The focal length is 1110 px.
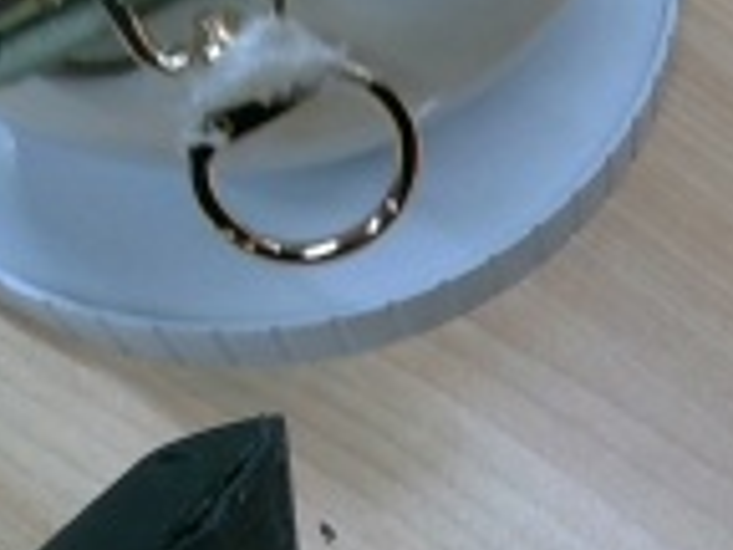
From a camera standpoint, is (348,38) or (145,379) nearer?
(348,38)

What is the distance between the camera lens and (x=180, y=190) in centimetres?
21.7

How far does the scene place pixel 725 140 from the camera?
22.2 centimetres

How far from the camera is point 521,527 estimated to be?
0.195m

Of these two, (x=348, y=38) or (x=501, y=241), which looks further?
(x=501, y=241)

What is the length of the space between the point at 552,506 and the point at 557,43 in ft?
0.298

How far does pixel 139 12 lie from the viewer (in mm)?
133

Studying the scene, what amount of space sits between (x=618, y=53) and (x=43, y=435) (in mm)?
129

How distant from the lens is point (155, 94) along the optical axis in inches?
5.86

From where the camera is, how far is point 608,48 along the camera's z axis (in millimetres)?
220

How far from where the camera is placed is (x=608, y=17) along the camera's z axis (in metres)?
0.223

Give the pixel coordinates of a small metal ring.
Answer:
(302, 190)

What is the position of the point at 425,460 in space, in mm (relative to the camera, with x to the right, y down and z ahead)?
(11, 34, 202)

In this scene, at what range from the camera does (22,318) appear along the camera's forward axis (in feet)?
0.739

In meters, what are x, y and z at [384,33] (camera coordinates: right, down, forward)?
(0.003, -0.030, 0.147)

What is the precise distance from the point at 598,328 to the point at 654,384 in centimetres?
1.5

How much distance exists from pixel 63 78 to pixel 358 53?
1.40 inches
